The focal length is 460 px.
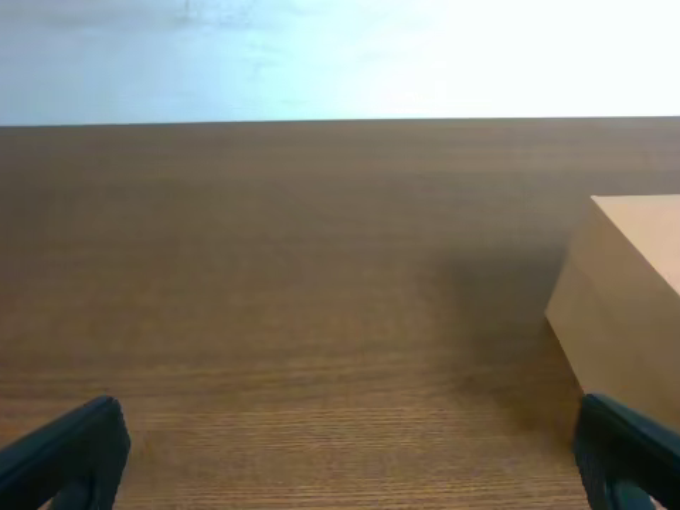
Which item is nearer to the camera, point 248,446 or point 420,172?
point 248,446

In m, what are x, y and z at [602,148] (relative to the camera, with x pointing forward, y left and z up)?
(0.534, -0.313, 0.127)

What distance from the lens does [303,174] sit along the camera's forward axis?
48.9 cm

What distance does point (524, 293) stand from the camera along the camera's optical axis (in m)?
0.343

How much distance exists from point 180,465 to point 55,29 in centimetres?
52.3

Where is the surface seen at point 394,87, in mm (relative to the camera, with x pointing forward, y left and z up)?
(581, -69, 213)

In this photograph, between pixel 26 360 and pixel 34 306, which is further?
pixel 34 306

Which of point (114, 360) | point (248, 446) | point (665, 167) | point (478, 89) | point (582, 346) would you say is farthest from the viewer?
point (478, 89)

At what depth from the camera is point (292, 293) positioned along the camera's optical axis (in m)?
0.348

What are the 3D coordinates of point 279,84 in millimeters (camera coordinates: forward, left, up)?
(576, 75, 213)

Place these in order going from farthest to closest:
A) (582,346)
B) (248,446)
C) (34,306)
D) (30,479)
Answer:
(34,306), (582,346), (248,446), (30,479)

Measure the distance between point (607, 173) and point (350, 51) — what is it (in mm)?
325

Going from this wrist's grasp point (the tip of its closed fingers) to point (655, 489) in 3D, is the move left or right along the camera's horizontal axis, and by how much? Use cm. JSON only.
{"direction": "right", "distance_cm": 4.7}

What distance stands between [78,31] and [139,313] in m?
0.391

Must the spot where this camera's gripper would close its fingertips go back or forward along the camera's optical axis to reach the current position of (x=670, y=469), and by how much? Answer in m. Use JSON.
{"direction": "back", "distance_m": 0.029}

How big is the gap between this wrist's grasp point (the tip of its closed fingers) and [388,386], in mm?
195

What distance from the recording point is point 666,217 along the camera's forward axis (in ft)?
0.789

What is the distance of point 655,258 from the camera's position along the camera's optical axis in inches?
8.42

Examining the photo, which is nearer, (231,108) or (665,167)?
(665,167)

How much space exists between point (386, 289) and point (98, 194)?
0.309 meters

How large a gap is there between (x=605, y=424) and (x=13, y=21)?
0.674 meters

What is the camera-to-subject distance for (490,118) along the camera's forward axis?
0.605 meters

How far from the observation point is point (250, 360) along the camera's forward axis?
0.983 feet

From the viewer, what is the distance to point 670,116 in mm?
605

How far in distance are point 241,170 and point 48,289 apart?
0.717 feet

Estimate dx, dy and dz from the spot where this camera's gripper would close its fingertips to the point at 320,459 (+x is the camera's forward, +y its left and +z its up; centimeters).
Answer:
(15.2, 1.3, -7.6)

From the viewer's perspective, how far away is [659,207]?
248mm
